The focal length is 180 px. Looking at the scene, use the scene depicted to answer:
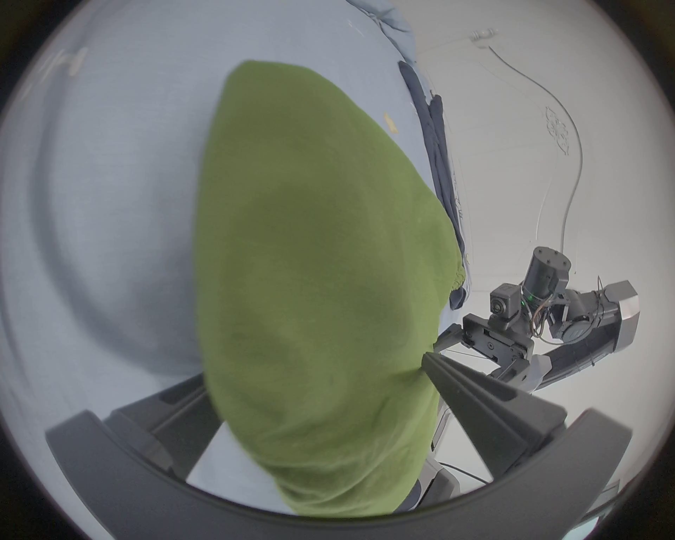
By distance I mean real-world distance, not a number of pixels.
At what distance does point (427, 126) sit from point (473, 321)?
16.89 inches

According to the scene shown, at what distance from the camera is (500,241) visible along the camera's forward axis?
59.7cm

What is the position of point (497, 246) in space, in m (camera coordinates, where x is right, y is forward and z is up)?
(0.670, 0.609, 0.099)

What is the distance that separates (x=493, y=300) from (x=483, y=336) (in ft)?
0.16

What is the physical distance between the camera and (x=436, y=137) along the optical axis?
392 millimetres

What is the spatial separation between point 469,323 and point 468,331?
0.042 ft

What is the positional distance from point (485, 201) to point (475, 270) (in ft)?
0.99

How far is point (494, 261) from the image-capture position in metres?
0.63

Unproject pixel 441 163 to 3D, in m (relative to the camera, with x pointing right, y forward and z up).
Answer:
(0.281, 0.409, 0.289)

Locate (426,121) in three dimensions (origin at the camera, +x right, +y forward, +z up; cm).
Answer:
(21.2, 33.1, 35.6)

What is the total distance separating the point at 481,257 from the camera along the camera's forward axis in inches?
26.06

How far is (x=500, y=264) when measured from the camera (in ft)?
2.01

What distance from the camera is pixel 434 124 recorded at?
1.457ft

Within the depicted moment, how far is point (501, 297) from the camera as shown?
0.543ft

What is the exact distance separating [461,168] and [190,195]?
3.093 feet

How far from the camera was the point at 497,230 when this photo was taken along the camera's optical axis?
598mm

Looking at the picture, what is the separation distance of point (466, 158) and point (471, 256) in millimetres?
438

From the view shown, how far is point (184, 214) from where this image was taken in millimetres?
54
